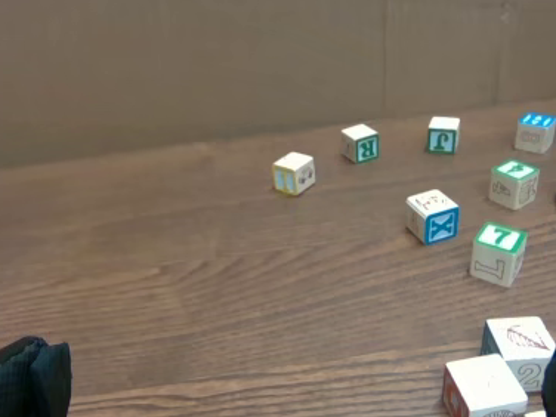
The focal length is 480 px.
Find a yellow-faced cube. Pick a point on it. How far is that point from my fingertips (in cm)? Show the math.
Where the fingertips would meet: pixel (284, 366), depth ≈ 9.5 cm
Yellow-faced cube: pixel (295, 173), depth ≈ 46.3 cm
Forward = object depth - fingertip depth = 46.3 - 9.5 = 36.8 cm
Right of the fingertips ≈ 0.7 cm
Down from the fingertips ≈ -5.6 cm
Straight-line distance = √(forward² + right² + down²) = √(36.8² + 0.7² + (-5.6)²) = 37.2 cm
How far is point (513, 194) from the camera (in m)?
0.412
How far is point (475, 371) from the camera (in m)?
0.248
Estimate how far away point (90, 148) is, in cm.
64.1
